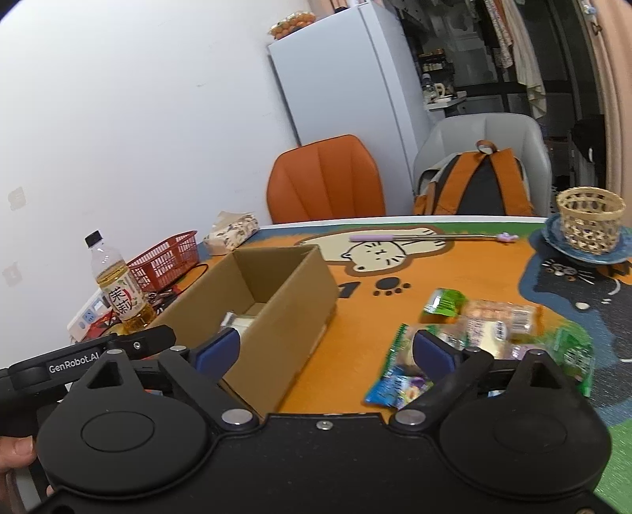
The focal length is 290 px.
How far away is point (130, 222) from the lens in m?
0.750

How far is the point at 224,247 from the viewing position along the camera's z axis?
721 mm

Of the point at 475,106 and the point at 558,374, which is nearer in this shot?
the point at 558,374

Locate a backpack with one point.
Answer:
[474, 186]

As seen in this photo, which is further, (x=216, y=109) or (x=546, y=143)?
(x=546, y=143)

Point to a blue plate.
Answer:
(584, 254)

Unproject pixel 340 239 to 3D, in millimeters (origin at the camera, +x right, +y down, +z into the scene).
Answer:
(33, -43, 604)

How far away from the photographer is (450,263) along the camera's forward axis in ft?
1.367

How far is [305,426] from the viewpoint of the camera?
0.055 meters

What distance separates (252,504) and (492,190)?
2.670 feet

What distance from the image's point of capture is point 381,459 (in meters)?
0.045

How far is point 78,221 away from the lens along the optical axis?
23.95 inches

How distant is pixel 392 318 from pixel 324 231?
36.0 cm

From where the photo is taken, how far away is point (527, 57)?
4.753 ft

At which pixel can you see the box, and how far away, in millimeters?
(304, 296), 317 millimeters

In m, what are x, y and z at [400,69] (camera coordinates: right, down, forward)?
(0.309, -0.776, 0.988)

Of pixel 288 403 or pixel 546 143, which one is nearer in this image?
pixel 288 403

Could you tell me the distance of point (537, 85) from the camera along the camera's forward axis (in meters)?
1.533

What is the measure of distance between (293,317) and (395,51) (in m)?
1.178

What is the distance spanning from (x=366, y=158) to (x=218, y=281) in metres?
0.865
